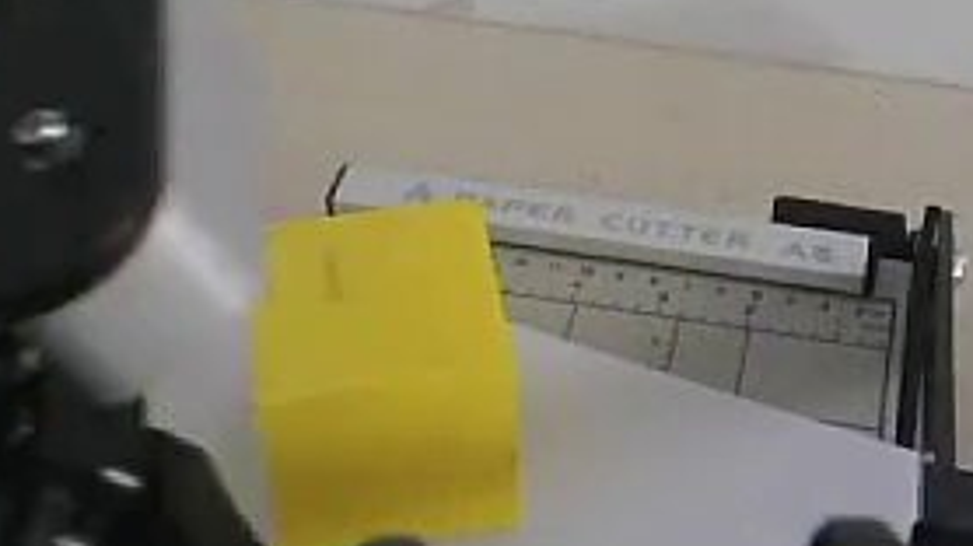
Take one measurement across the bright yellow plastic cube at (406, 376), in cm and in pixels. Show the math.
Physical span ≈ 6.0 cm
Opposite edges: (253, 396), (513, 363)
Span in pixels = √((513 − 253)² + (396 − 363)²) = 262 px
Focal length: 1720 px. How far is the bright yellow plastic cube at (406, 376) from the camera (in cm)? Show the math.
Depth = focal length × physical span / span in pixels = 1720 × 6.0 / 262 = 39.4 cm
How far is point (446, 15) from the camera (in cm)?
67.7
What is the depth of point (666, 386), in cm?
47.5
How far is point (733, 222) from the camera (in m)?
0.513
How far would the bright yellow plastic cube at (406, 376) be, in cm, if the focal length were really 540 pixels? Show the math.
Depth = focal length × physical span / span in pixels = 540 × 6.0 / 262 = 12.4 cm
